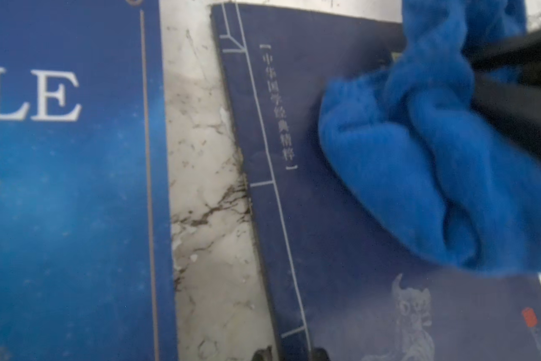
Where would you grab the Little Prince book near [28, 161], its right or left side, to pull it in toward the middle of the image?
right
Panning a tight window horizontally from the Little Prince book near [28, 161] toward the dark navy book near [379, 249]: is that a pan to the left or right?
right
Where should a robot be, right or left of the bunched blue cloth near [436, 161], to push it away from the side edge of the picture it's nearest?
right
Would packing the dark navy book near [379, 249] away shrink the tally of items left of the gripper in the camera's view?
no
